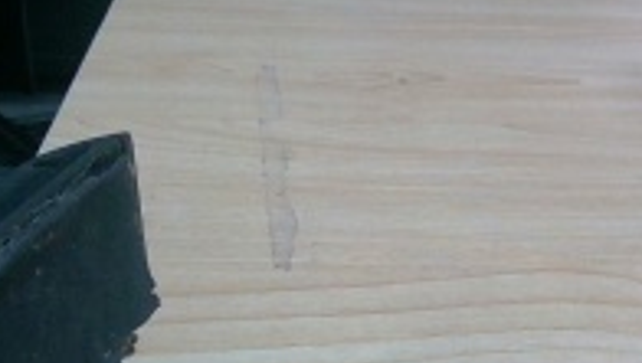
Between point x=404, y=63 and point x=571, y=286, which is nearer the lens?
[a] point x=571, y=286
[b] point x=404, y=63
a
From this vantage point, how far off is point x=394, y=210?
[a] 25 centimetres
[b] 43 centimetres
a
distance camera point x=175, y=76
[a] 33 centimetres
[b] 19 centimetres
a
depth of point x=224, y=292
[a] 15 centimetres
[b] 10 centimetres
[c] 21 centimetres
c
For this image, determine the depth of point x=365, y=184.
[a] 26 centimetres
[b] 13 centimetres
a
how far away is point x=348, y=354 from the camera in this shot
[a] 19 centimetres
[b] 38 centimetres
a
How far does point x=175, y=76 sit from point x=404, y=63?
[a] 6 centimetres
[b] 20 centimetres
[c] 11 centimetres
c
